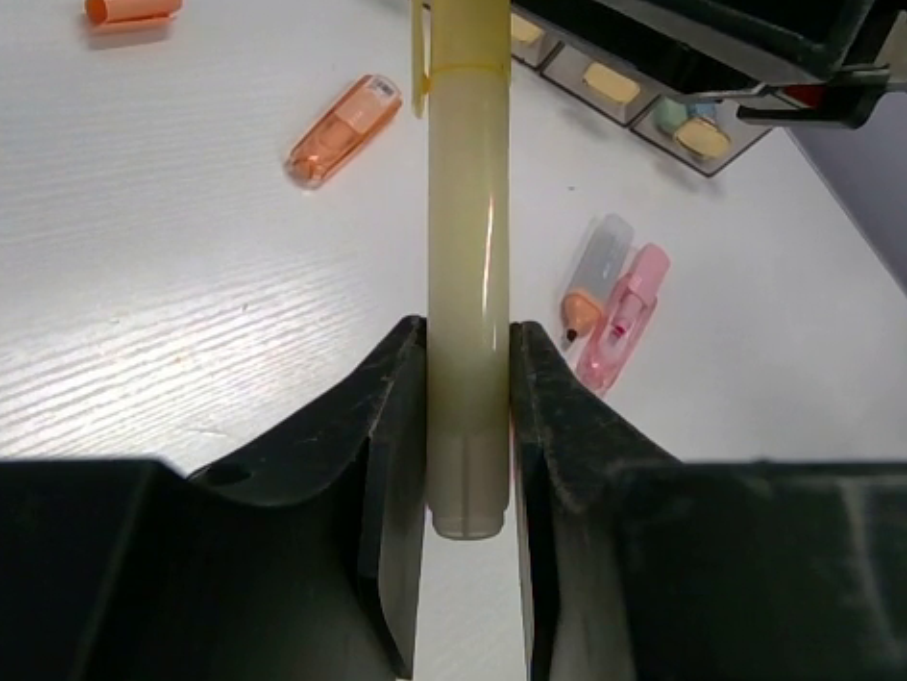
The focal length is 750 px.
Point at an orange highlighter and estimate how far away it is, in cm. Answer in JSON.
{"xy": [369, 104], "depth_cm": 40.0}
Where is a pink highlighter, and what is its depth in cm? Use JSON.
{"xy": [635, 297], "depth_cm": 43.5}
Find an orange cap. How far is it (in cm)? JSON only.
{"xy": [147, 4], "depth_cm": 35.1}
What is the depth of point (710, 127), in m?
0.52
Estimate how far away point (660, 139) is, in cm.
54.0
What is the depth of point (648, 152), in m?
0.54
